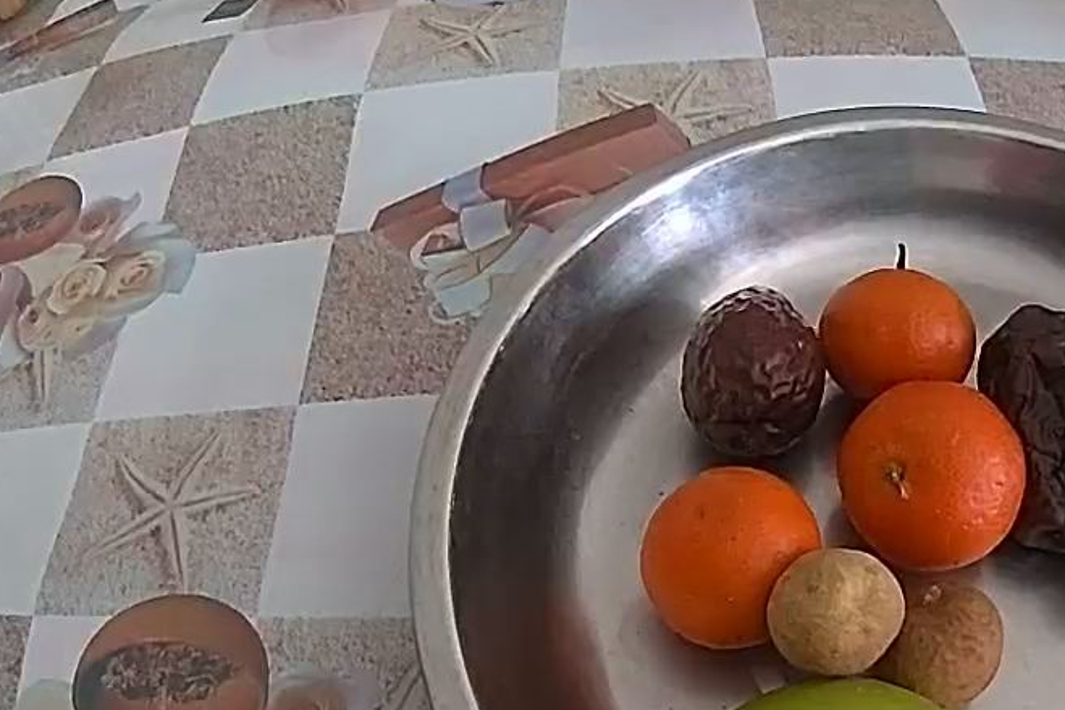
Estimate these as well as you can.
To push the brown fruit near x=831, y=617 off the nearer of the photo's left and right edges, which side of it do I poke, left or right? Left
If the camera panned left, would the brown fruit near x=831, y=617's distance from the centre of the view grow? Yes
